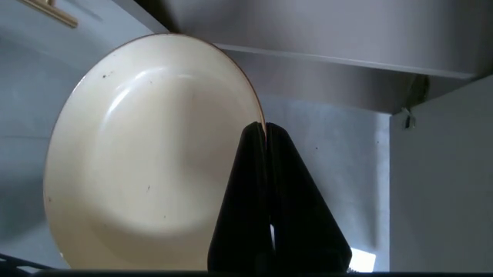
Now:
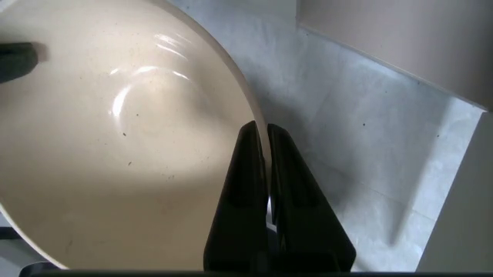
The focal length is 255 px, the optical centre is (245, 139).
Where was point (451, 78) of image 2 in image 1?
[356, 99]
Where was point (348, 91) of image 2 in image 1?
[296, 126]
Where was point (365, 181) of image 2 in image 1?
[333, 195]
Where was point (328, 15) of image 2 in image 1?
[256, 78]
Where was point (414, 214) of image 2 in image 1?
[383, 214]
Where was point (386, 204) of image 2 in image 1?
[356, 210]
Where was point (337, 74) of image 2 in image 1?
[284, 115]
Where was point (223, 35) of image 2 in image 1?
hidden
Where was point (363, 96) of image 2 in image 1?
[309, 126]
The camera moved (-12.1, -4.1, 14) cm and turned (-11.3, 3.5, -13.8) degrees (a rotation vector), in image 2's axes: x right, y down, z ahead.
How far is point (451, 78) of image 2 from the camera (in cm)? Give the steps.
In image 1: (356, 99)
Lens distortion: small
With the camera's turn undone = (356, 99) rotated by (11.3, -3.5, 13.8) degrees = (355, 74)
Parallax in x = 355 - 451 = -96 px
Pixels from centre = 355 - 245 = 110 px
Depth = (focal length × move right - pixels from centre × move ahead) / parallax = (255 × (-12.1) - 110 × 14) / (-96) = (-3085.5 - 1540) / (-96) = -4625.5 / (-96) = 48.2 cm
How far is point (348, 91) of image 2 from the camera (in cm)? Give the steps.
In image 1: (296, 126)
Lens distortion: small
With the camera's turn undone = (296, 126) rotated by (11.3, -3.5, 13.8) degrees = (289, 86)
Parallax in x = 289 - 348 = -59 px
Pixels from centre = 289 - 245 = 44 px
Depth = (focal length × move right - pixels from centre × move ahead) / parallax = (255 × (-12.1) - 44 × 14) / (-59) = (-3085.5 - 616) / (-59) = -3701.5 / (-59) = 62.7 cm
